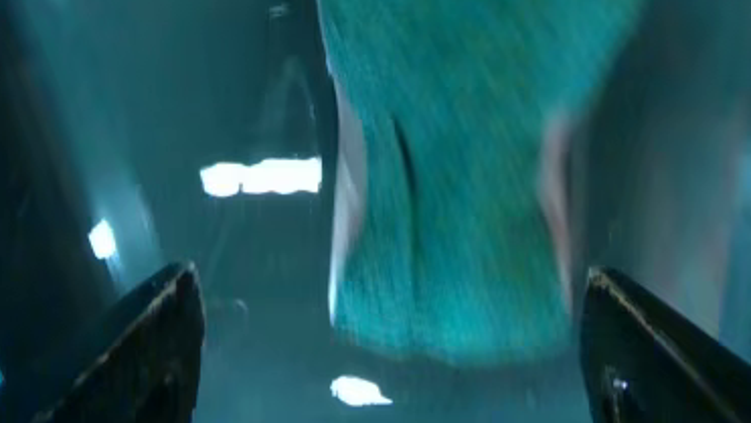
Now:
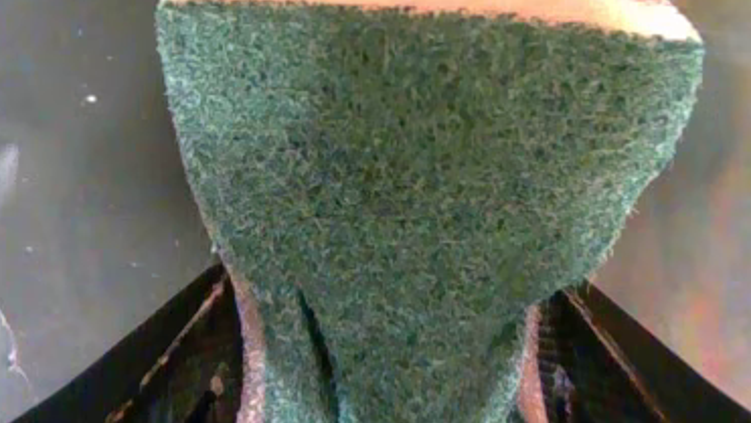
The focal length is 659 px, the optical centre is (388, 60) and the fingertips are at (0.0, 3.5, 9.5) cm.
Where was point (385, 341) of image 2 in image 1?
[449, 142]
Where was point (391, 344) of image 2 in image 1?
[453, 144]
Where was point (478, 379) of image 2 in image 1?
[511, 166]
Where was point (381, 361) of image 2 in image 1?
[446, 155]
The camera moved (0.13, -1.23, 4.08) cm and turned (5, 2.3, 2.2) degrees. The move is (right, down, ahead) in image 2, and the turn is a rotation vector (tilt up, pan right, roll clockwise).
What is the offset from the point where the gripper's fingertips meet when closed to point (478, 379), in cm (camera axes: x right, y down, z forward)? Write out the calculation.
Same point in image 1: (511, 166)
Lens distortion: small
Without the rotation = (511, 166) rotated by (-5, -2.3, -2.2) degrees = (491, 221)
Shift in y = 221 - 379 = -158 px
Pixels from centre = 221 - 60 = 161 px
Depth = (focal length × move down - pixels from centre × move ahead) / shift = (659 × (-1.23) - 161 × 4.08) / (-158) = (-810.57 - 656.88) / (-158) = -1467.45 / (-158) = 9.3 cm
Right of the camera = (x - centre x) × depth / focal length = (478 - 388) × 9.3 / 659 = 1.3 cm
Down from the camera = (y - centre y) × depth / focal length = (379 - 60) × 9.3 / 659 = 4.5 cm
From the fingertips = (right, down, depth) - fingertips = (1.3, 4.5, 9.3) - (0.0, 3.5, 9.5) = (1.3, 1.0, -0.2) cm
Is that point where the fingertips would close? yes
